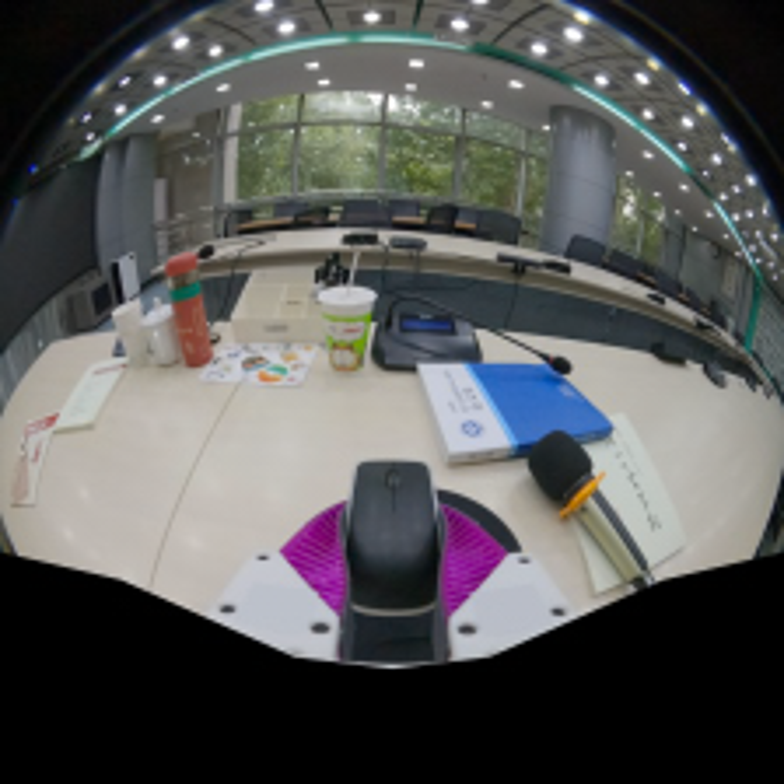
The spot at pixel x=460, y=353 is 1.0 inches above the table.
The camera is 11.6 inches above the table.
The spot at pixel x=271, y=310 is 2.4 inches above the table.
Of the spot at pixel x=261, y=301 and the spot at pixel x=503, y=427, the spot at pixel x=261, y=301 is higher.
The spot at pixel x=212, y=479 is 0.0 inches above the table.
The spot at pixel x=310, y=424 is 0.0 inches above the table.
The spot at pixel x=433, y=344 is 1.4 inches above the table.
